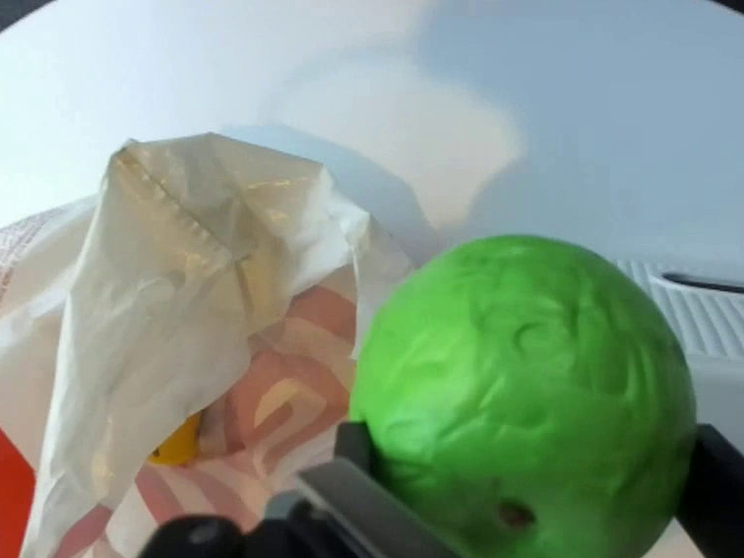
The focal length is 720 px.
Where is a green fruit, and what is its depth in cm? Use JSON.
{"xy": [523, 402], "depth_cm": 12.7}
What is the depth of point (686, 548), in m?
0.256
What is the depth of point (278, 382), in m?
0.443
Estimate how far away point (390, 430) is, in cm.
14.1
